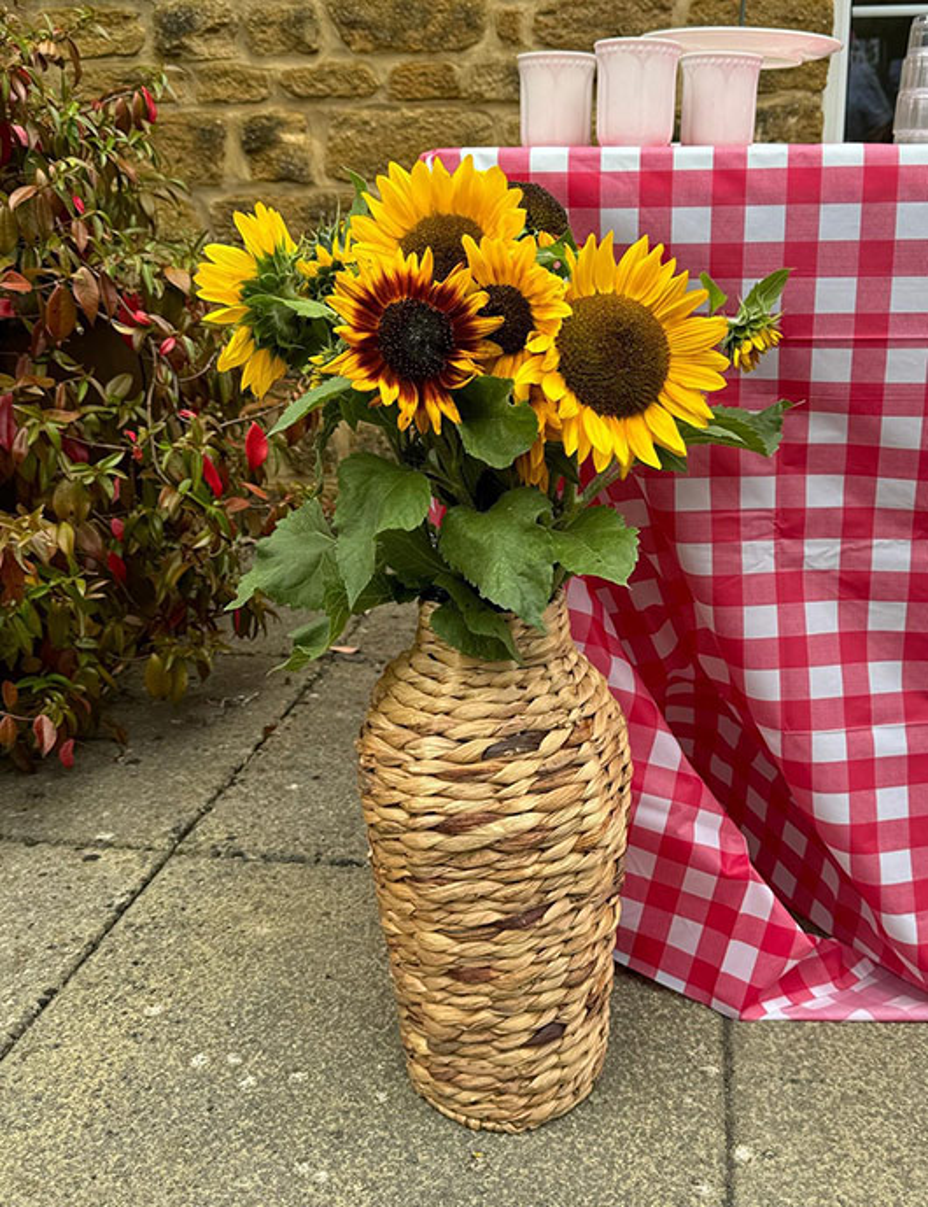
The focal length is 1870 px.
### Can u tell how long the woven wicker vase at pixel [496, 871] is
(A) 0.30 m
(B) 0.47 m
(B)

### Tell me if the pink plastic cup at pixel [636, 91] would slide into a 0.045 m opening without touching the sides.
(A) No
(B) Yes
(A)

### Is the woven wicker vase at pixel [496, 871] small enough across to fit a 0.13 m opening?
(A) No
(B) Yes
(A)

